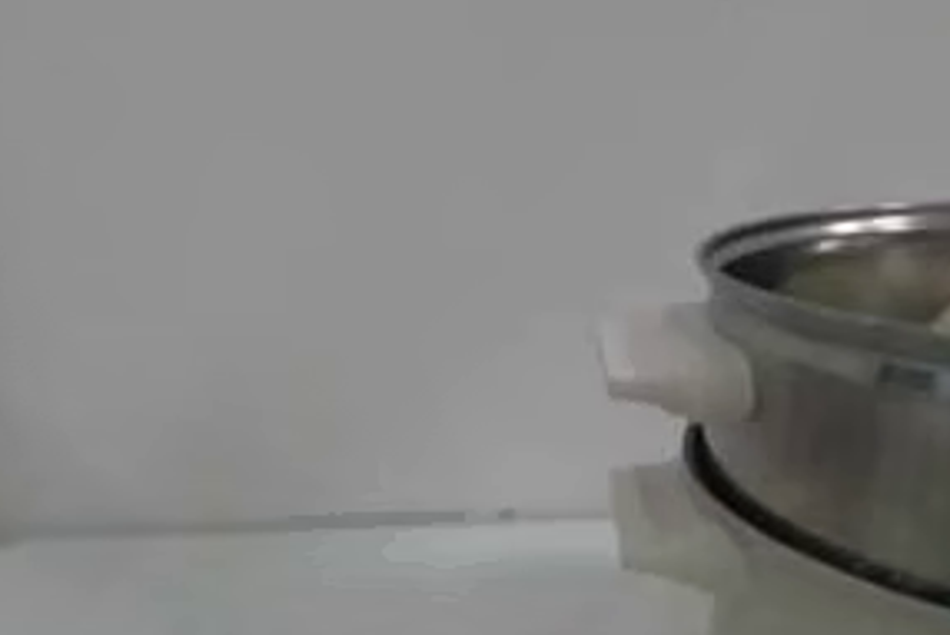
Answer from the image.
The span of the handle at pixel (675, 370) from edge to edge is 0.046 metres.
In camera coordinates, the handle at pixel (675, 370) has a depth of 0.341 metres.
